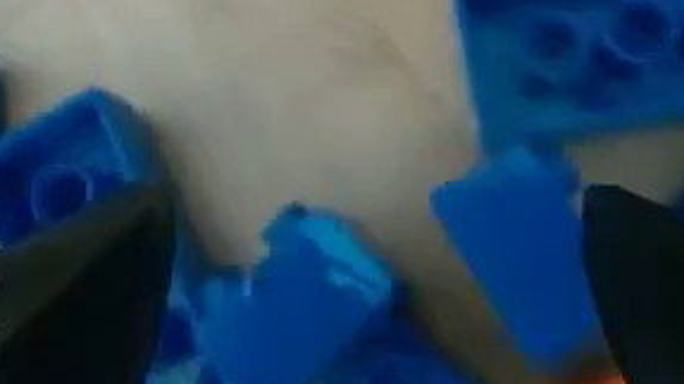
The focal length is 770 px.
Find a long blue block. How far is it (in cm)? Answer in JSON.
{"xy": [508, 215], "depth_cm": 12.5}
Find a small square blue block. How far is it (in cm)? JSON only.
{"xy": [291, 313], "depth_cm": 12.7}
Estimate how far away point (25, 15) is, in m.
0.182
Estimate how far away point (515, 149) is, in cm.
12.7
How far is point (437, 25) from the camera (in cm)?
16.5
